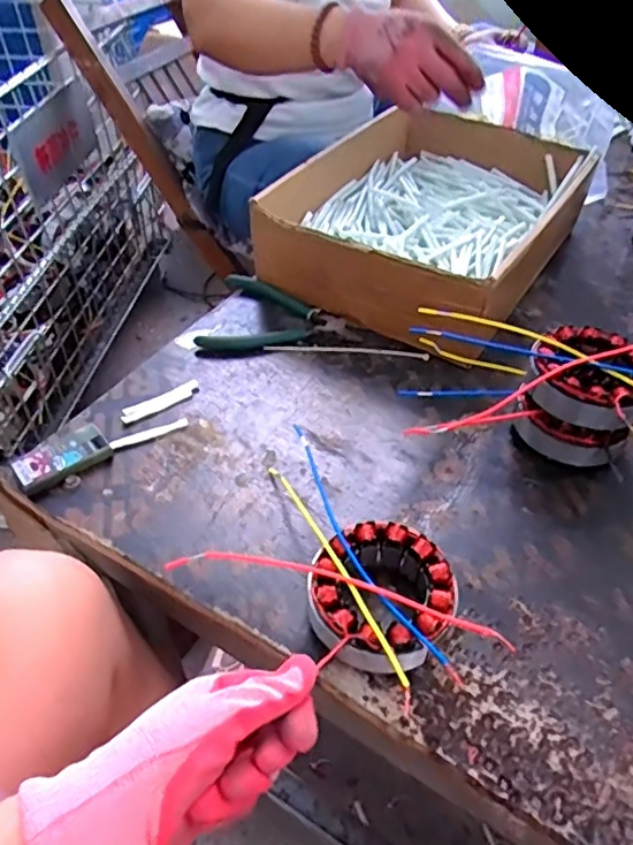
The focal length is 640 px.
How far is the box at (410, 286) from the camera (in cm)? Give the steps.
Edge pixels: (250, 204), (584, 204)
True size ≈ 35.1 cm
Size in pixels = 584 - 250 = 334 px
Depth = focal length · true size / size in pixels = 640 · 35.1 / 334 = 67.3 cm
